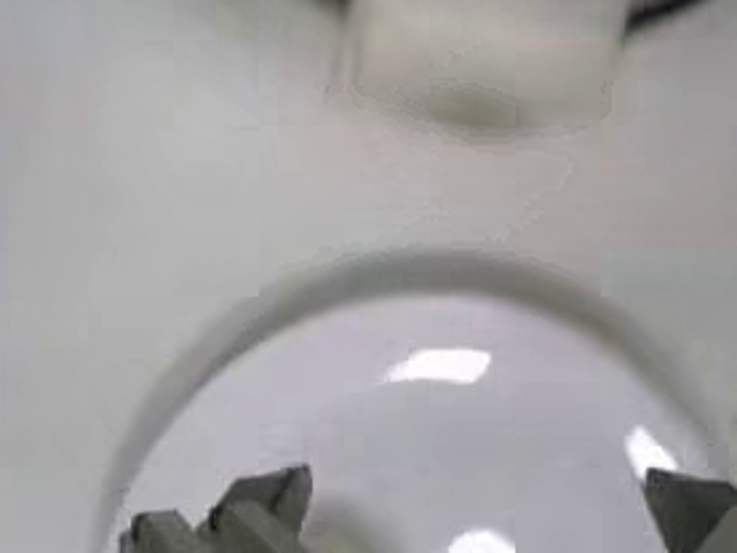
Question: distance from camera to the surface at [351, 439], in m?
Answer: 0.417 m

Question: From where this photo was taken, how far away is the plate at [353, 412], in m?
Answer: 0.417 m

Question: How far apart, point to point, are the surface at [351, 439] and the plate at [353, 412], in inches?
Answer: 0.5 in

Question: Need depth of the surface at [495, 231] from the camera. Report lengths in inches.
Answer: 16.9 in

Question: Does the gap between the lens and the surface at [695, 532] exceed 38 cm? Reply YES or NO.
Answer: NO

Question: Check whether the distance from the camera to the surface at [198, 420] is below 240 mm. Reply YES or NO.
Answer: NO

